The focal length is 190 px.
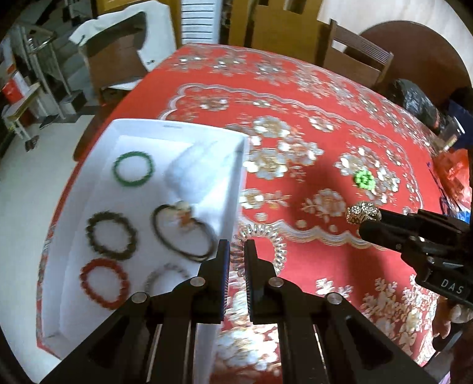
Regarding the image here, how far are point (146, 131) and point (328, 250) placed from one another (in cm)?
29.9

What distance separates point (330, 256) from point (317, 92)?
1.216 feet

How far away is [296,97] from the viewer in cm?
35.3

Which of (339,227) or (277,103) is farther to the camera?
(277,103)

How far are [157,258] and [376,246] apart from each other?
295 millimetres

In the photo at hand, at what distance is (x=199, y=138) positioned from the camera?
24.9 cm

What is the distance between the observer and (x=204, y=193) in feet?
0.70

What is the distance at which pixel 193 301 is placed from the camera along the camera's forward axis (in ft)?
0.22

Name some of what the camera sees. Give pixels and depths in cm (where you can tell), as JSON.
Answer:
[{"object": "red flowered tablecloth", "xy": [299, 112], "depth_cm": 32.7}, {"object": "dark bead bracelet", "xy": [111, 231]}, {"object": "clear spiral hair tie", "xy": [262, 239]}, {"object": "black hair band", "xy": [184, 232]}, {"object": "green bracelet", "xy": [133, 168]}, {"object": "white box", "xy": [234, 180]}]

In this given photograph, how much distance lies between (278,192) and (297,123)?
0.15 m

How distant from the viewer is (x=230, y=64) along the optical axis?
0.40 metres

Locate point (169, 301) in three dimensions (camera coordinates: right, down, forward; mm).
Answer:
(-27, 44, 64)

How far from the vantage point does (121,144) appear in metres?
0.25

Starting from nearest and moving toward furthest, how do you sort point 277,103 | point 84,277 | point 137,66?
1. point 84,277
2. point 277,103
3. point 137,66

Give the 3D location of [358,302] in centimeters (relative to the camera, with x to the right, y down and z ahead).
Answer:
(16.0, 14.4, 17.9)

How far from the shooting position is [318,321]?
2.39 inches

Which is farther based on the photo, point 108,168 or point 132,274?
point 108,168

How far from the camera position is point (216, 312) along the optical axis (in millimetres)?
65
